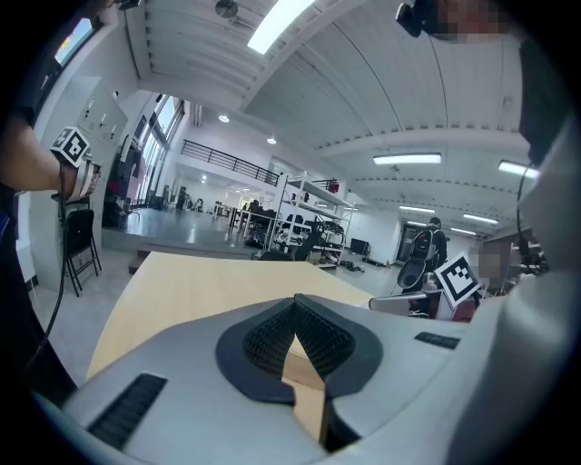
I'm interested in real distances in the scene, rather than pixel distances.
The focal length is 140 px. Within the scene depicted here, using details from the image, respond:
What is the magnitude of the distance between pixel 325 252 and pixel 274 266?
283.4 centimetres

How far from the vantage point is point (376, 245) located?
4935 mm

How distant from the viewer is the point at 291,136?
2469 millimetres

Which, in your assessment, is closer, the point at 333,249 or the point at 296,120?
the point at 296,120

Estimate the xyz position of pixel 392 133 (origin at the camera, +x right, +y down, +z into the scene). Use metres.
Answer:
(1.599, -1.565, 1.608)

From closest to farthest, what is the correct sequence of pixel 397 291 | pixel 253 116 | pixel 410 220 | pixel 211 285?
pixel 211 285 → pixel 253 116 → pixel 397 291 → pixel 410 220

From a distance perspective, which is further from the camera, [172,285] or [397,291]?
[397,291]

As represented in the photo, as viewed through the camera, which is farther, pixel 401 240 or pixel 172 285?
pixel 401 240

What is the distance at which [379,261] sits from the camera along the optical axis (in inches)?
192.74

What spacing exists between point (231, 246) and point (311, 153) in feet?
8.665

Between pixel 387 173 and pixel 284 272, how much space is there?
3687 millimetres

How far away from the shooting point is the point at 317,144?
2709mm

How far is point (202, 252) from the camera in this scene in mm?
1977

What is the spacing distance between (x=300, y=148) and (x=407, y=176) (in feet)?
8.915

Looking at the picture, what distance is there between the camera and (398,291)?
8.903 ft

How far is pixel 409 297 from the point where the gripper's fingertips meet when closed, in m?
0.206

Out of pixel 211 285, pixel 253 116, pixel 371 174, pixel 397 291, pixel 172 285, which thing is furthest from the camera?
pixel 371 174

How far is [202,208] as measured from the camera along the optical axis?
13.438 feet

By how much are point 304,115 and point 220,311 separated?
2709mm

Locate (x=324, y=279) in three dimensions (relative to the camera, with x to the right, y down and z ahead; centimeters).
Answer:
(19.5, 28.8, 78.4)

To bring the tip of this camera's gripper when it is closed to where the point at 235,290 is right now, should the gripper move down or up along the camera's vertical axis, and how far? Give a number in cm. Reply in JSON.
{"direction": "down", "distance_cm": 15.8}

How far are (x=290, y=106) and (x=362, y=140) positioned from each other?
1375 millimetres

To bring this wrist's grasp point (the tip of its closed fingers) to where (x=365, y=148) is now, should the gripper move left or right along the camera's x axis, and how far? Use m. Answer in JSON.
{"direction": "right", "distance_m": 1.326}

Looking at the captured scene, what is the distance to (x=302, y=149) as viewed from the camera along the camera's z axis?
271.0cm

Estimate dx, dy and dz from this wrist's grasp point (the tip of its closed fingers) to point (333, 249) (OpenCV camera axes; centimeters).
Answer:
(99.3, 38.0, 308.9)

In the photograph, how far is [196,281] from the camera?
0.408m

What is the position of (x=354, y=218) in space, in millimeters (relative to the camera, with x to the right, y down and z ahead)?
(2544, -526, 5282)
